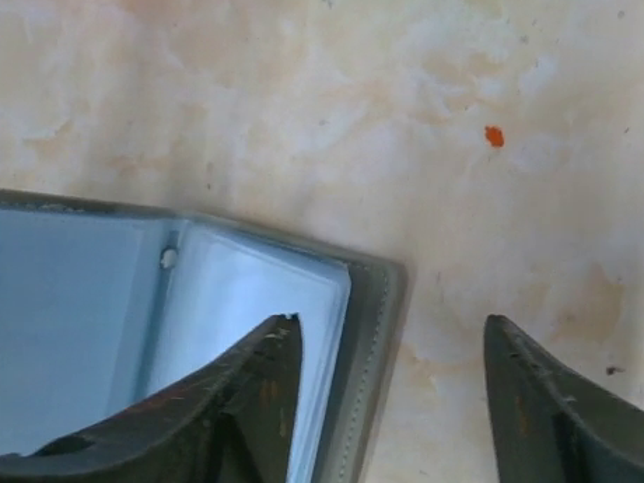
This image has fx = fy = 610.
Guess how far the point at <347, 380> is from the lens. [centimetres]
18.6 cm

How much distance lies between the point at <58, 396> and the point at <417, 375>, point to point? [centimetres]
9.9 cm

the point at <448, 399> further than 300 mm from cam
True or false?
False

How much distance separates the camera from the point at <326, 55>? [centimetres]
19.6 cm

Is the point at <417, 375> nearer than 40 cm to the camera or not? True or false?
True

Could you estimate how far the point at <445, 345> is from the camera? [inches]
6.8 in

